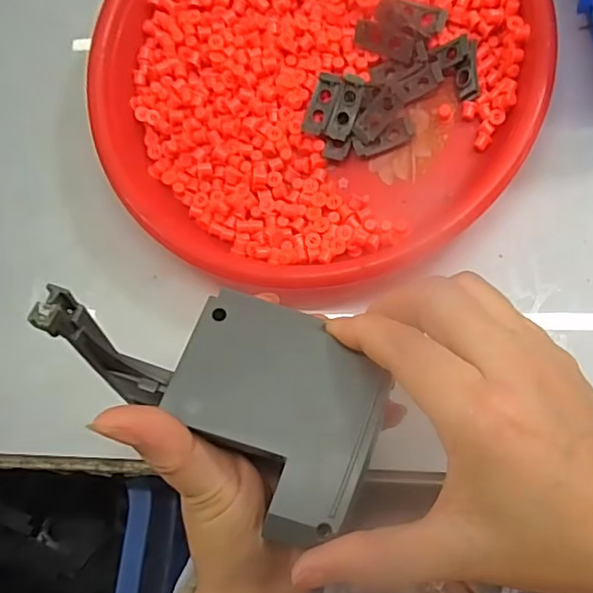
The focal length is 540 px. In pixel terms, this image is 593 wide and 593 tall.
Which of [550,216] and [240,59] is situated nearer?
[550,216]

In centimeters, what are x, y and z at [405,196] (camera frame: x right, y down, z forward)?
(6.5, -5.6, 31.0)

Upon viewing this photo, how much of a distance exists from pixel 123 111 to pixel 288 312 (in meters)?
0.210

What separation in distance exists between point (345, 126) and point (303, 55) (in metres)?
0.054

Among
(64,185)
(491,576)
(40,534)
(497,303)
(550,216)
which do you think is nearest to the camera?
(491,576)

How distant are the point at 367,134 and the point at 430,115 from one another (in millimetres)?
39

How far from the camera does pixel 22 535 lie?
74.9 cm

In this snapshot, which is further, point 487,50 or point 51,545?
point 51,545

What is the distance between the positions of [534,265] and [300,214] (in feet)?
0.445

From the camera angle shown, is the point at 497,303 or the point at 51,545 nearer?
the point at 497,303

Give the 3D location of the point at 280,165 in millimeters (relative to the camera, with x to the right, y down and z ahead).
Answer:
(-6, -75, 330)

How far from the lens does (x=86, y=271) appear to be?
362 millimetres

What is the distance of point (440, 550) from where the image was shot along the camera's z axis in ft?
0.521

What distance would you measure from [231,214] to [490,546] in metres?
0.238

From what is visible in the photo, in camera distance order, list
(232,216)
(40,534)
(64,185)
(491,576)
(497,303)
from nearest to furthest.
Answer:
(491,576)
(497,303)
(232,216)
(64,185)
(40,534)

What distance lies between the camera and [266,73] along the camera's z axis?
33.9 cm

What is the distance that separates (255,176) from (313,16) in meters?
0.101

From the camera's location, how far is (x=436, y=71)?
0.309 metres

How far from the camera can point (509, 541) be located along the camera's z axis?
5.89 inches

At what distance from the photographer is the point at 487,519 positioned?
15.2 cm

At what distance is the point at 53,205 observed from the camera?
1.261ft

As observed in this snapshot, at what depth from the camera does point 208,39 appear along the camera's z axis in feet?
1.156

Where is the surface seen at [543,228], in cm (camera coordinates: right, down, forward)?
(13.9, -3.8, 28.7)
